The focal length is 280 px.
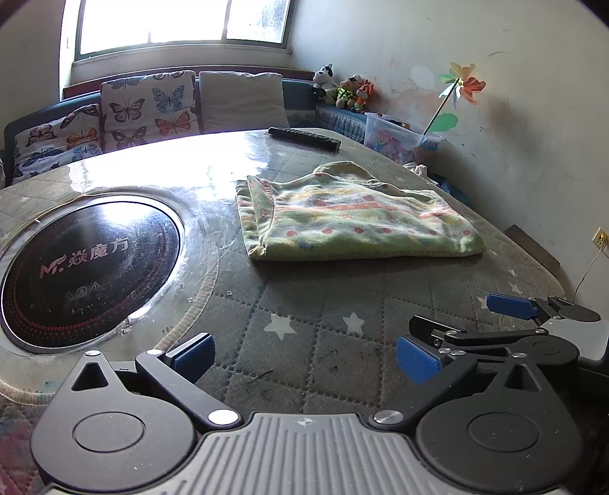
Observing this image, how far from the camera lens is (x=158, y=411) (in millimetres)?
56

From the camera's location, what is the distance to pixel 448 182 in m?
1.451

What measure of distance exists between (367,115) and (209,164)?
1437mm

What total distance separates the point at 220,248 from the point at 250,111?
173.6 centimetres

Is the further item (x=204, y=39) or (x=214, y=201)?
(x=204, y=39)

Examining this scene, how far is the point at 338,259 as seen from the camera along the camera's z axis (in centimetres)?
28.6

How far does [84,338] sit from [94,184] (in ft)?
0.992

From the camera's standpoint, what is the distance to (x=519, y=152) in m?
1.097

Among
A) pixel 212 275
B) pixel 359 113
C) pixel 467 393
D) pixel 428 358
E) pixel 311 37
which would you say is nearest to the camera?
pixel 467 393

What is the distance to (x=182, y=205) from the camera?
12.59 inches

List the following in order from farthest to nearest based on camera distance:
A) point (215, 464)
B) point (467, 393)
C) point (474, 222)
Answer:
1. point (474, 222)
2. point (467, 393)
3. point (215, 464)

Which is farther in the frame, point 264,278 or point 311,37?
point 311,37

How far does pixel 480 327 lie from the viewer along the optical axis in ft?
0.799

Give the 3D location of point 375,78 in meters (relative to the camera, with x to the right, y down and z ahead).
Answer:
(0.501, -1.381, 1.689)

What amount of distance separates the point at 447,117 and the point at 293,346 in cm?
152.2

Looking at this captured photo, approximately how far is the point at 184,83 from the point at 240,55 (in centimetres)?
114.0

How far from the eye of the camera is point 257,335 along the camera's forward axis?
20.2 centimetres

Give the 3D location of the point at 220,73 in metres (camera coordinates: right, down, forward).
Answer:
(-0.556, -1.251, 1.446)

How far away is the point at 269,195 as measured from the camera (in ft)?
1.042

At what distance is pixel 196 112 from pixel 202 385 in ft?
5.995

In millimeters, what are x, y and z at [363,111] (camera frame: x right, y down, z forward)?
(418, -1151, 1830)

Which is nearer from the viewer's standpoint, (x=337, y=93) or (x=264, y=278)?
(x=264, y=278)

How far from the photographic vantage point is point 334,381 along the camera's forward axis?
0.184 m
